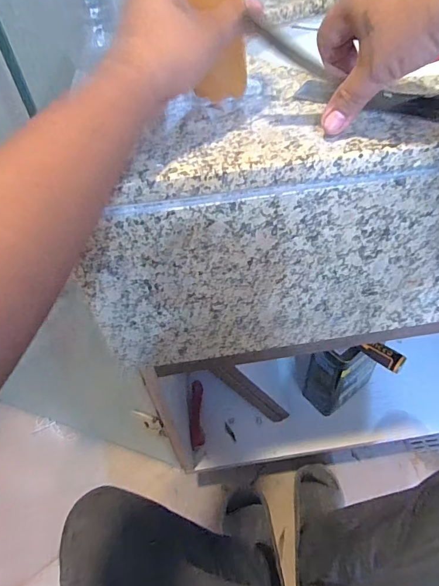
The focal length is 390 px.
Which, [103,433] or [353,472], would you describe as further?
[103,433]

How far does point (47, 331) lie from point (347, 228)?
100.3cm

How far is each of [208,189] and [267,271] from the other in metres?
0.112

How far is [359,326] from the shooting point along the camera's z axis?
1.581 feet

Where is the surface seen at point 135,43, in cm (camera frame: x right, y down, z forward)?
(-5.6, -16.5, 26.1)

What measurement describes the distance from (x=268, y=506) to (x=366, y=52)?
0.984m

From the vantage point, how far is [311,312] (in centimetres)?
44.9

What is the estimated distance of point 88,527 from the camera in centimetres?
56.5

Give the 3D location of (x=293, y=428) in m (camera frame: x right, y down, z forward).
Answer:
(0.177, 0.324, 0.947)

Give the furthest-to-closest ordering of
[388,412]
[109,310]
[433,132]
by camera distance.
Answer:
[388,412] → [109,310] → [433,132]

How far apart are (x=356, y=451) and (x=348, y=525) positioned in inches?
11.18

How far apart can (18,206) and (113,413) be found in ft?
3.370

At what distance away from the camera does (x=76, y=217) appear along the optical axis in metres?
0.254

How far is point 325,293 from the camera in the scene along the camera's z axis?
0.426m

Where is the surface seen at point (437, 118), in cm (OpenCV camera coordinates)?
(18.4, -14.7, 32.7)

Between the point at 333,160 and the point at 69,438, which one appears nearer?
the point at 333,160

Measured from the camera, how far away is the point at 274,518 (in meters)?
0.952

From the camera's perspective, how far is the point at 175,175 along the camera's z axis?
0.985ft

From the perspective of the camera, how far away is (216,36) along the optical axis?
0.923 feet

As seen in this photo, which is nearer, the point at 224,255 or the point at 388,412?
the point at 224,255

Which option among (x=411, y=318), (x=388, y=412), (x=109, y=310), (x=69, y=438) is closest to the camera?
(x=109, y=310)

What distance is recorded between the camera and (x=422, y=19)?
231mm

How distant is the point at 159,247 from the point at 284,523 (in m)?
0.854
